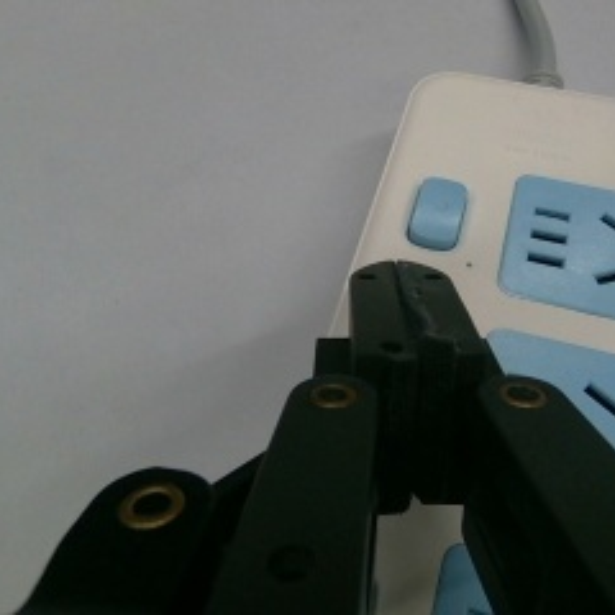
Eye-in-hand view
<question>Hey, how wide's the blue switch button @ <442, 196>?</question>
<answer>11mm</answer>
